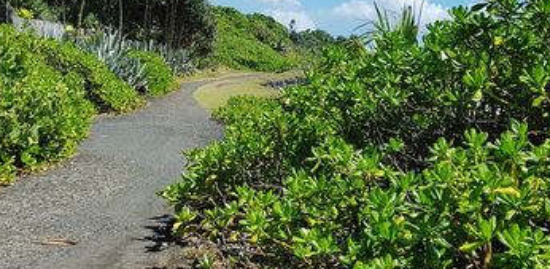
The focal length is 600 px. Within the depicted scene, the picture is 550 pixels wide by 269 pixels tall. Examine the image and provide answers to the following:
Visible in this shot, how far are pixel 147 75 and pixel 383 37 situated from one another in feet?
49.5

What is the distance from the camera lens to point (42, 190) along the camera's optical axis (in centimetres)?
658

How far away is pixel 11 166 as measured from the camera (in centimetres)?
684

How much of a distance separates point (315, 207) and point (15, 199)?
13.1 feet

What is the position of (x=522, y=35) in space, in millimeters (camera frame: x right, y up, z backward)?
(1416, 567, -3503)

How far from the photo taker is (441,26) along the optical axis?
14.0 ft

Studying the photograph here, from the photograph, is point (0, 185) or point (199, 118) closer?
point (0, 185)

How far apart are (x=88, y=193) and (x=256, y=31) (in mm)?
59852

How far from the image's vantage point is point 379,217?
268 centimetres

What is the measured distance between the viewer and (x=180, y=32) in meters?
34.7

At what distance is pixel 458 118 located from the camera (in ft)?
12.7

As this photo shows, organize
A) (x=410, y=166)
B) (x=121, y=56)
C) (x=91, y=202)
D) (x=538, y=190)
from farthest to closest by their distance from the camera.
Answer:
(x=121, y=56), (x=91, y=202), (x=410, y=166), (x=538, y=190)

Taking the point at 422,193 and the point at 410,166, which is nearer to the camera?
the point at 422,193

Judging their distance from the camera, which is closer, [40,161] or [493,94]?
[493,94]

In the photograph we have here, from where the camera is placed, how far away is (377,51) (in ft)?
14.7

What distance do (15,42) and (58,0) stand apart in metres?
23.3

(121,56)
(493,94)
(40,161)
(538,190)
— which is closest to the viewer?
(538,190)

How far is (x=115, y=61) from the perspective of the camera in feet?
56.6

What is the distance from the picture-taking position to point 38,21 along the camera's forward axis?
67.9ft

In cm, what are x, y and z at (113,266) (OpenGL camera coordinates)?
(-122, -99, -453)

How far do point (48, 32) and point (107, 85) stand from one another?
803 centimetres

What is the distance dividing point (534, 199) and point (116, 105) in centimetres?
1297

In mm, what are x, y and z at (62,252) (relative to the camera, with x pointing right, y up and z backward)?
(-1709, -945, -4819)
